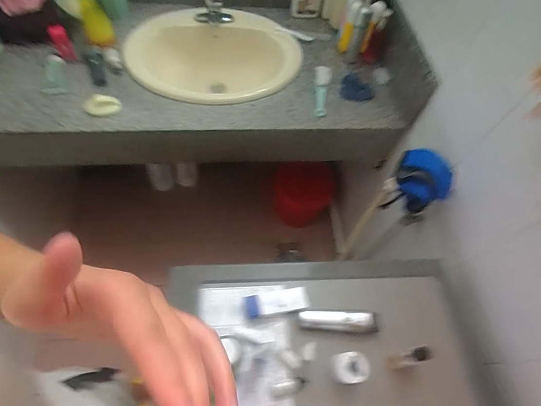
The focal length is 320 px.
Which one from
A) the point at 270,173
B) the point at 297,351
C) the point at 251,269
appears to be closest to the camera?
the point at 297,351

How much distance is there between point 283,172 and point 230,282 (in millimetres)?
945

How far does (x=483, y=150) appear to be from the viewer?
0.746 metres

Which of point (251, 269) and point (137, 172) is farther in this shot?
point (137, 172)

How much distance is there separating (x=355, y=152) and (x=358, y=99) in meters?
0.162

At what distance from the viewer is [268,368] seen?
1.749 feet

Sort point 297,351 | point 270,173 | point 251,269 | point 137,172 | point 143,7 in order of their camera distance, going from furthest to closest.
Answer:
point 270,173 → point 137,172 → point 143,7 → point 251,269 → point 297,351

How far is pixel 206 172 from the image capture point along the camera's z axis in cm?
153.9

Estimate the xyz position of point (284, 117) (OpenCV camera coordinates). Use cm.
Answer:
(3.8, -23.6, 89.1)

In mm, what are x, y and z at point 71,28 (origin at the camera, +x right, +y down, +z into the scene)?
(-576, -508, 933)

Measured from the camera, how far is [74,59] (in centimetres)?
91.7

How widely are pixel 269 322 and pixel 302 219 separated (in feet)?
3.548

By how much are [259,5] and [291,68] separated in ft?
1.208

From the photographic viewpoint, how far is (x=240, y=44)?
1.138 meters

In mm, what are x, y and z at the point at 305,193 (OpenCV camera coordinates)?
(167, -44, 1552)

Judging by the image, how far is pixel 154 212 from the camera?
157.6 cm

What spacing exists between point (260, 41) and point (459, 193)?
816 millimetres

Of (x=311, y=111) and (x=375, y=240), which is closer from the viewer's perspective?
(x=311, y=111)

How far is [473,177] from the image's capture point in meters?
0.775

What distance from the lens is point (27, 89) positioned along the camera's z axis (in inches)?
34.54

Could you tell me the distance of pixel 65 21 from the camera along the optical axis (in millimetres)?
922

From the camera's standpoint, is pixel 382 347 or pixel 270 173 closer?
pixel 382 347

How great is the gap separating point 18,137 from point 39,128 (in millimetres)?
73
